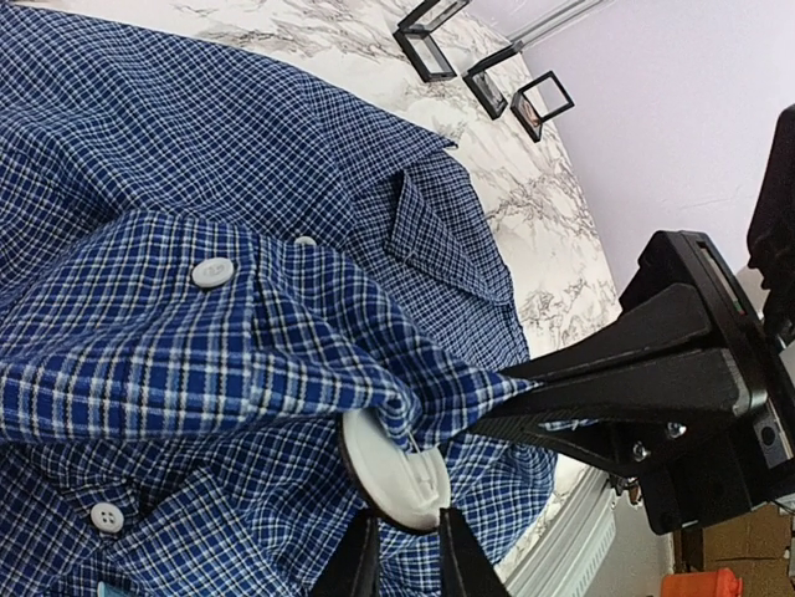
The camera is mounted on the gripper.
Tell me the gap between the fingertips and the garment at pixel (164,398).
6.3 centimetres.
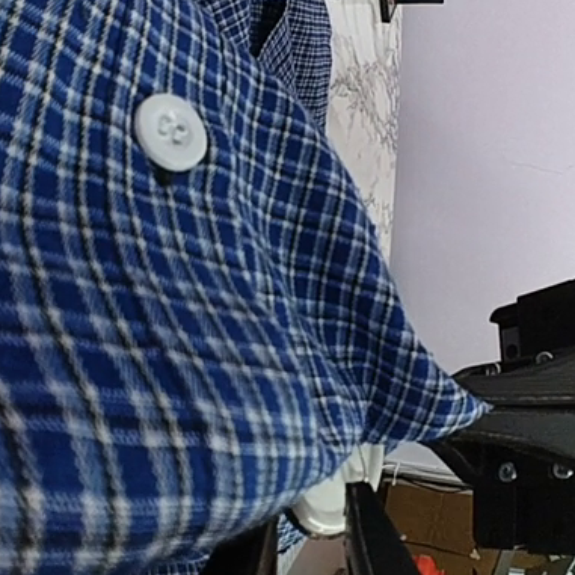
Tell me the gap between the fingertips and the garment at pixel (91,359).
6.8 centimetres.
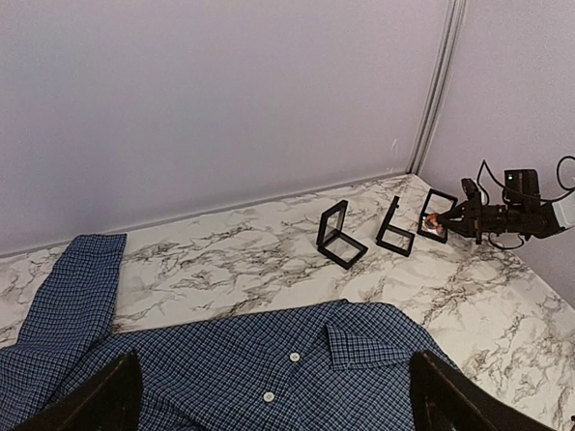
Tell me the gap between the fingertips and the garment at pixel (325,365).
33.7 centimetres.
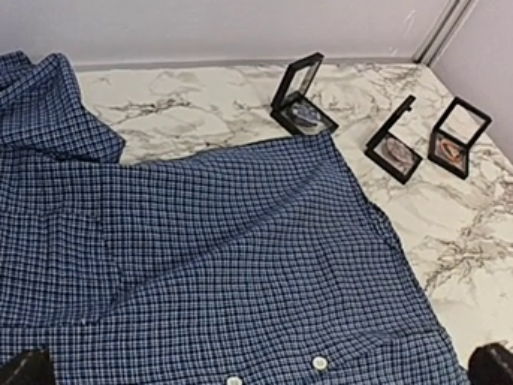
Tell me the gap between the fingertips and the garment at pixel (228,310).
34.5 centimetres.
